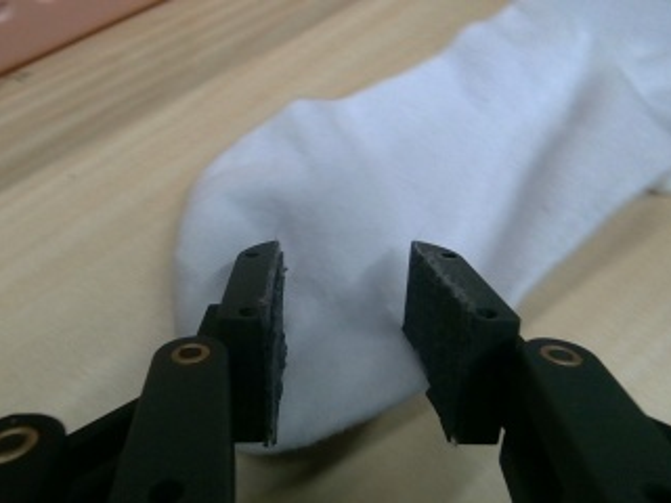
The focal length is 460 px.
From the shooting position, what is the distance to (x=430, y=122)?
144mm

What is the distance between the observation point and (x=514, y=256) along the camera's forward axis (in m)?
0.127

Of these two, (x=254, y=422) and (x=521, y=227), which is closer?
(x=254, y=422)

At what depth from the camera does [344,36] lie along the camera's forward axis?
158 mm

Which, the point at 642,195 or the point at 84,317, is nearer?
the point at 84,317

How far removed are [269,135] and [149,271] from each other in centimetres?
5.3

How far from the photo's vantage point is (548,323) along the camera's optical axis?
11.9 centimetres

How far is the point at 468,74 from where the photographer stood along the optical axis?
6.07 inches

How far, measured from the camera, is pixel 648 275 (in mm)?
127

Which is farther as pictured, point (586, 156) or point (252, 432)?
point (586, 156)

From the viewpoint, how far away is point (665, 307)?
0.124 meters

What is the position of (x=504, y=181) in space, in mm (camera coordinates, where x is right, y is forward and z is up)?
(49, 137, 21)

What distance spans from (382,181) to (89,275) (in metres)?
0.084

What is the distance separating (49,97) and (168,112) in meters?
0.039

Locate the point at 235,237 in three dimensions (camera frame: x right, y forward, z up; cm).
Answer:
(-2.4, 10.9, 0.3)

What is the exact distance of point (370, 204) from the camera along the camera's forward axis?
128mm

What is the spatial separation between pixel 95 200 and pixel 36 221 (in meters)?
0.017
